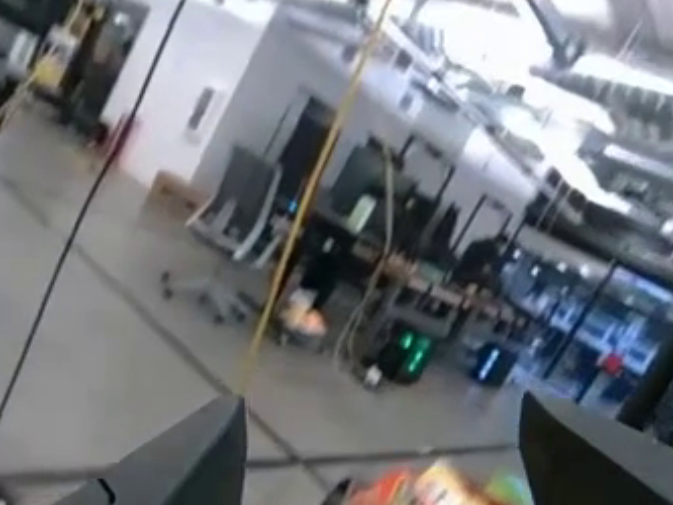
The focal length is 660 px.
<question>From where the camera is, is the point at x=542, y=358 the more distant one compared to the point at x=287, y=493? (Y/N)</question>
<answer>Y</answer>
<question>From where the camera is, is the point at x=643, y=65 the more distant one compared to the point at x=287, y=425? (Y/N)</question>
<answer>Y</answer>
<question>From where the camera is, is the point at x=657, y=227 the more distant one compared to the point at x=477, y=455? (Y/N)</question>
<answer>Y</answer>
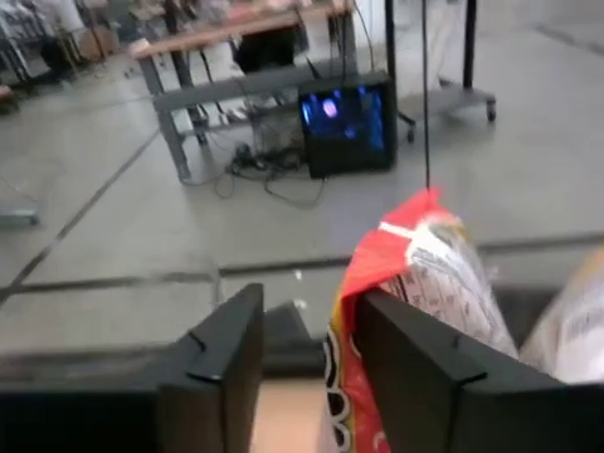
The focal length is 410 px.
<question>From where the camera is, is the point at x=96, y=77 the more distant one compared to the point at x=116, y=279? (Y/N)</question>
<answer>Y</answer>
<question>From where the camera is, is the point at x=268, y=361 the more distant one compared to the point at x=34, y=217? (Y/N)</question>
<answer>N</answer>
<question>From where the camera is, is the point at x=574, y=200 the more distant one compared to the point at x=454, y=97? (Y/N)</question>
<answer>N</answer>
